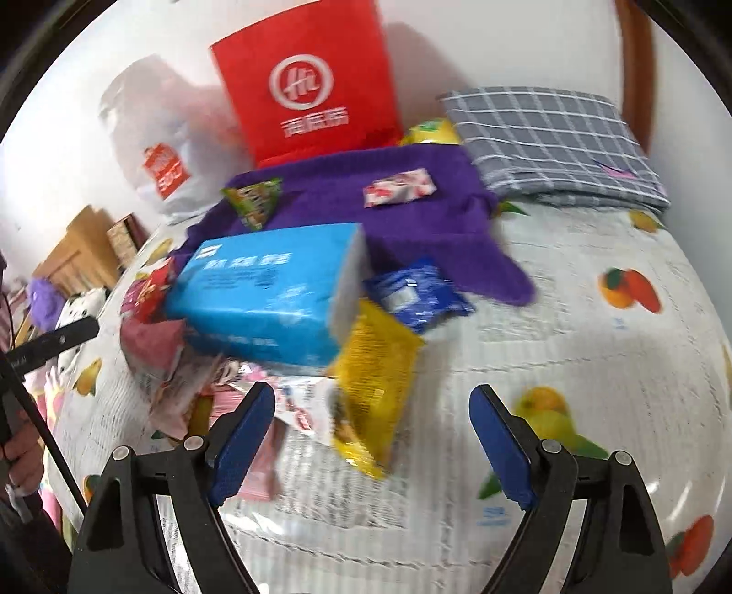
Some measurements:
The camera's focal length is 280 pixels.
The yellow packet @ (373, 393) and the blue packet @ (414, 295) are 8.1 cm apart.
The distance from the camera to the spot at (422, 308) is 18.6 cm.
The distance separating the spot at (540, 225) and the spot at (296, 246) is roughly 23.7 cm.
A string stretched from the folded grey checked cloth @ (549, 142) to the spot at (411, 258) would measure 29.6 cm.
In this image, the depth of the yellow packet @ (373, 393) is roughly 13.3 cm.
